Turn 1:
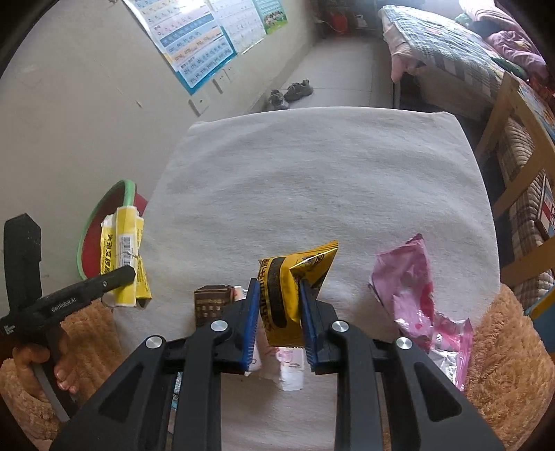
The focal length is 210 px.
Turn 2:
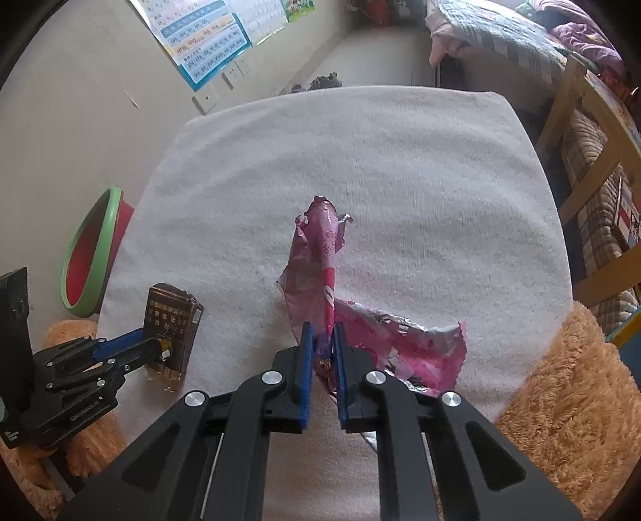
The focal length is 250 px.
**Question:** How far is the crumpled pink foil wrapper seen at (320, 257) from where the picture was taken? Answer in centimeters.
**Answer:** Relative to the camera, the crumpled pink foil wrapper seen at (320, 257) sits at a depth of 12.8cm.

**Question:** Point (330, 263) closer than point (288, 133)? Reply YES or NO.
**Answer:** YES

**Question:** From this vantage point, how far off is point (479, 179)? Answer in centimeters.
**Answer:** The camera depth at point (479, 179) is 17.8cm.

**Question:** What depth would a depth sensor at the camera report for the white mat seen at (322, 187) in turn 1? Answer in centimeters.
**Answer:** The distance between the camera and the white mat seen at (322, 187) in turn 1 comes out to 24.7cm.

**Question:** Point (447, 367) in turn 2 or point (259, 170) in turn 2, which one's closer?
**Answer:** Of point (259, 170) in turn 2 and point (447, 367) in turn 2, the shallower in depth is point (447, 367) in turn 2.

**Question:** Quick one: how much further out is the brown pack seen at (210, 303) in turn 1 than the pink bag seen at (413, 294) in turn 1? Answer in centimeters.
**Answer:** The distance from the camera to the brown pack seen at (210, 303) in turn 1 exceeds that to the pink bag seen at (413, 294) in turn 1 by 6.2cm.

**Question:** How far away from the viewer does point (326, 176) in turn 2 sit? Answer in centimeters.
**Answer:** Relative to the camera, point (326, 176) in turn 2 sits at a depth of 21.7cm.

